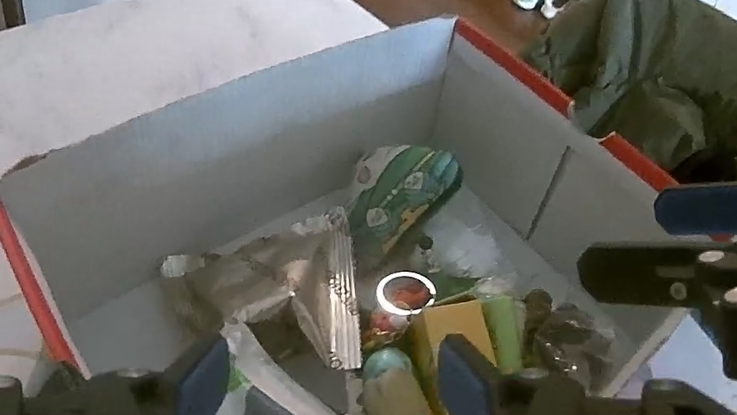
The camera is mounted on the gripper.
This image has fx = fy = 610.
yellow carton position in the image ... (454,318)
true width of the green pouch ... 65 millimetres
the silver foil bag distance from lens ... 284 millimetres
